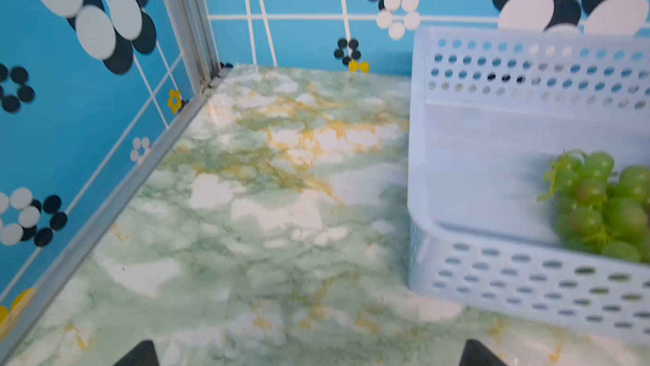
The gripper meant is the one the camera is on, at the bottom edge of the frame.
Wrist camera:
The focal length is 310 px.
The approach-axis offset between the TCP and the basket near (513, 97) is 29.1 centimeters.
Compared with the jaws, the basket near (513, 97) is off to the right.
